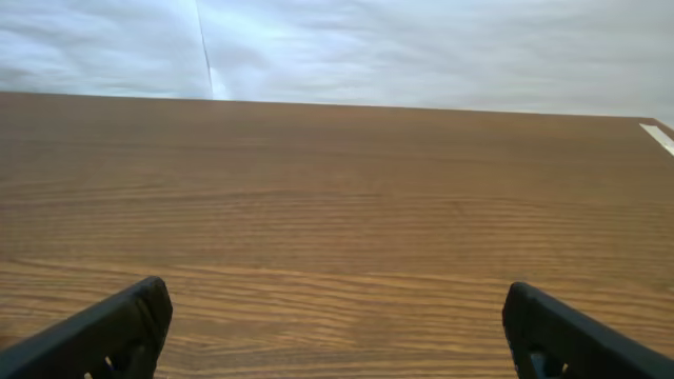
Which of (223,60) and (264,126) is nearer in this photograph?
(264,126)

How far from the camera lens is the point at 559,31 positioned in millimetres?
545

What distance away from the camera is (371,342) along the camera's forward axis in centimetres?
26.5

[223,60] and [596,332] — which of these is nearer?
[596,332]

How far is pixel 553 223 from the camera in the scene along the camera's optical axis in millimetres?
387

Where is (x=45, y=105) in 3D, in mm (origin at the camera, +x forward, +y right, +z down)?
(581, -492, -148)

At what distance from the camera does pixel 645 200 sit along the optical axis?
0.429m

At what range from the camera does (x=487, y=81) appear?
0.597 m

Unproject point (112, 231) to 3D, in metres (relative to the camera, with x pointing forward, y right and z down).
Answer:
(0.352, -0.229, 0.039)

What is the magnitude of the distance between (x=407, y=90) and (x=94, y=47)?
21.22 inches

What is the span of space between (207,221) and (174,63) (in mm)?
365

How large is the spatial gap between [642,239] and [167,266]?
19.33 inches

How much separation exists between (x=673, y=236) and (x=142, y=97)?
2.617 feet

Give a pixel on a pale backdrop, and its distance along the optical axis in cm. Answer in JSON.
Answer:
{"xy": [421, 47], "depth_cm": 56.6}

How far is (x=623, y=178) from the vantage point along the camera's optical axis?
0.469m

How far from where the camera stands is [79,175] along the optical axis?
1.400 ft

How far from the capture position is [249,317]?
0.278 meters

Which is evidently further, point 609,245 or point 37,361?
point 609,245
